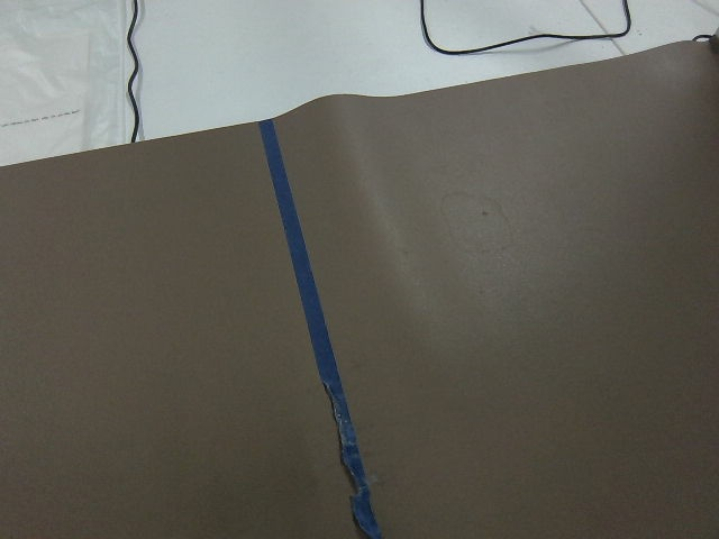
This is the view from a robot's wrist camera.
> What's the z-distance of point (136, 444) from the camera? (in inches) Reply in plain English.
10 in or so.
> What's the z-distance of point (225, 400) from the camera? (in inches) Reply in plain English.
11 in or so.
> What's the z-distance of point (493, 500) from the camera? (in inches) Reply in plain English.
10 in or so.
